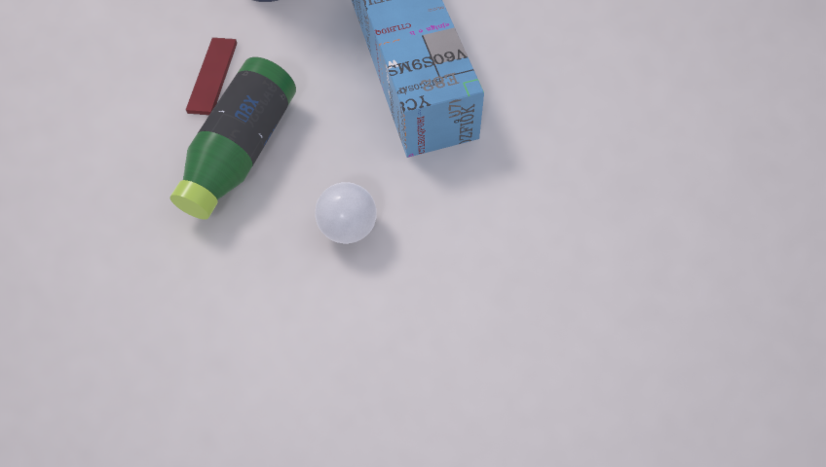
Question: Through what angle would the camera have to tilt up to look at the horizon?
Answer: ~62 deg.

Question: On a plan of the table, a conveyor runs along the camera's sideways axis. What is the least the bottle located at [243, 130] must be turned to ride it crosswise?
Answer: ~24 deg.

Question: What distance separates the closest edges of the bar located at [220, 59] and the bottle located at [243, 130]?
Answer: ~2.2 cm.

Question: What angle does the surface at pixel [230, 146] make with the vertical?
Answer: ~54 deg.

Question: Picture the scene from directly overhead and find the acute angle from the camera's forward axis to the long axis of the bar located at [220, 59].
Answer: ~10 deg.

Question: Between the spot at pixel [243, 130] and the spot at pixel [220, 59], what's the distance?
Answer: ~11.8 cm.

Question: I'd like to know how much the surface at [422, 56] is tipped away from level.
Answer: ~0 deg.

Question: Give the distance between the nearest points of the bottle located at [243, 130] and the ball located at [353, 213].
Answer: ~6.3 cm.

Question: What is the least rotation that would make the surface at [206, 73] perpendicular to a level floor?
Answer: ~90 deg.

